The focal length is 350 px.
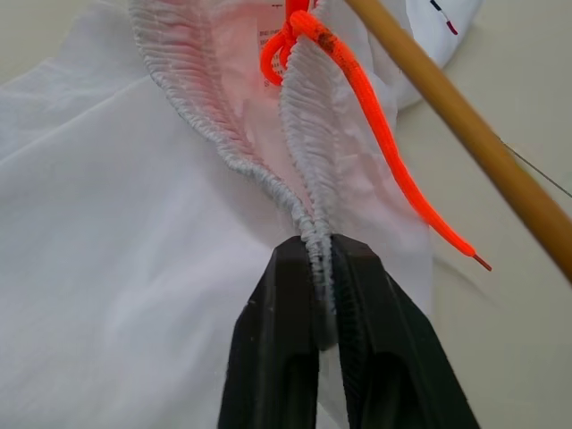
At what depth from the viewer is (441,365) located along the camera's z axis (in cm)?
5.9

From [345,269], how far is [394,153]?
6.2cm

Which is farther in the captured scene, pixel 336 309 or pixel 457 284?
pixel 457 284

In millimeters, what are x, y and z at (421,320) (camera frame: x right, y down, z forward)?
(26, 20, 65)

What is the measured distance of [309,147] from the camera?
101 mm

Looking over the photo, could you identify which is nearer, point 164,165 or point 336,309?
point 336,309

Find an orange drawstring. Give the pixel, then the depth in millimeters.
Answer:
(392,157), 120 millimeters

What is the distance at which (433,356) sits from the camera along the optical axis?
61 mm

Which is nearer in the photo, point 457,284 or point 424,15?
point 457,284

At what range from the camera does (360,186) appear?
0.412 ft

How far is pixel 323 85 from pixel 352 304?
72 millimetres

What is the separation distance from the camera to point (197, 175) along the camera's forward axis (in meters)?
0.153

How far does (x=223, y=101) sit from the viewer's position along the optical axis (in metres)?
0.139

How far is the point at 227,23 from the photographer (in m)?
0.148

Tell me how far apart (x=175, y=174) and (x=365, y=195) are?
8.4cm

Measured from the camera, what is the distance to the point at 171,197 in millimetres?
153

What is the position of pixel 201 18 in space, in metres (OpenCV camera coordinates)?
(-0.033, -0.081, 0.145)

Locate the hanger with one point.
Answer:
(465, 111)

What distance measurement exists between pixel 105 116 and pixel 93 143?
0.047 feet
